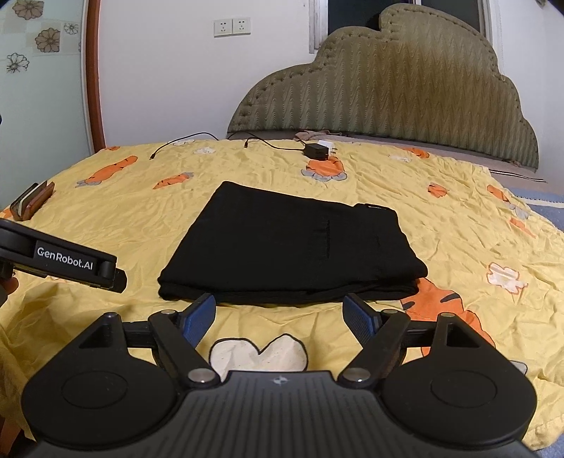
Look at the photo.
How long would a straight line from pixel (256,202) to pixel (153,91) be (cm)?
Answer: ~114.3 cm
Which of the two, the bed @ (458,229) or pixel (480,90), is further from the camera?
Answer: Pixel (480,90)
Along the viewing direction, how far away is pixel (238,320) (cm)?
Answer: ~22.7 cm
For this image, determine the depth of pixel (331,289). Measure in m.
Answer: ~0.245 m
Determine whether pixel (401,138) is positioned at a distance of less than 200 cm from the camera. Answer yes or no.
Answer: Yes
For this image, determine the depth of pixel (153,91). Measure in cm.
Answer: ~107.8 cm
